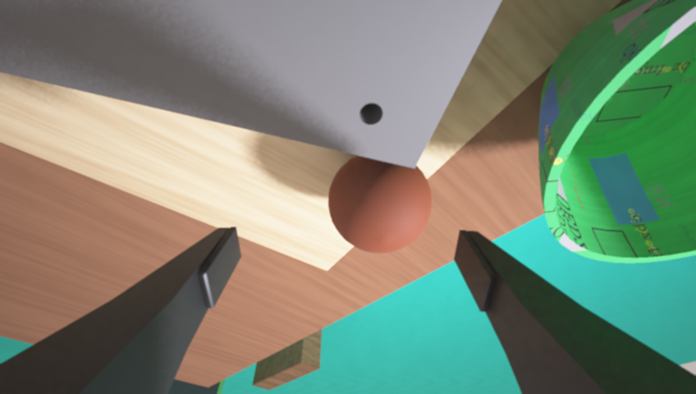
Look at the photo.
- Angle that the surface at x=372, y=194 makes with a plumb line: 40°
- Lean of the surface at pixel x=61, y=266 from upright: 90°
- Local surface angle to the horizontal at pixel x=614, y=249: 72°
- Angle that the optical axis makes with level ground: 49°
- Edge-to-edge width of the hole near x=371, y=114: 0.3 in
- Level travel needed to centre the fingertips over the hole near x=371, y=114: 1.3 in
